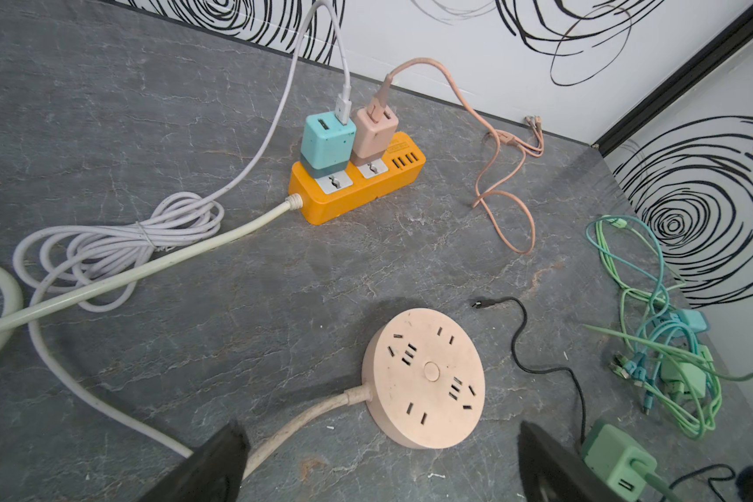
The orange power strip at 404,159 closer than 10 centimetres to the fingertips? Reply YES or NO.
NO
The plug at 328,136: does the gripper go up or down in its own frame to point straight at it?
up
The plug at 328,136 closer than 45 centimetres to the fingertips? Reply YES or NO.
YES
